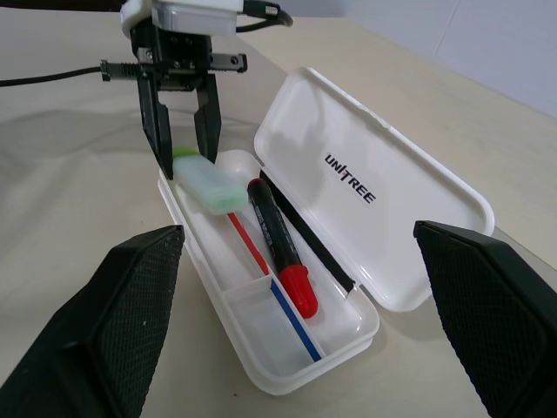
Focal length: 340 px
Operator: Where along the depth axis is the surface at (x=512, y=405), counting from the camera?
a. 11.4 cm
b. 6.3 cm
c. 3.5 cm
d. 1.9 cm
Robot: b.
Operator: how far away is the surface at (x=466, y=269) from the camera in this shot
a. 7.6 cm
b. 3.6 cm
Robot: a.
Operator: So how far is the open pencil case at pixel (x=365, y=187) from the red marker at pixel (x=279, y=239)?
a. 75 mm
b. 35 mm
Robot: a.
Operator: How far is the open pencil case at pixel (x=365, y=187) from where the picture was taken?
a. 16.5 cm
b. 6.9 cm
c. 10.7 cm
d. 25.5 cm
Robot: d.
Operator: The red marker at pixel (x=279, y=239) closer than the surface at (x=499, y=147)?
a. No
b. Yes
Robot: b.
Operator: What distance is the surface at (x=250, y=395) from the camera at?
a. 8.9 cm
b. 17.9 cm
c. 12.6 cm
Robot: b.
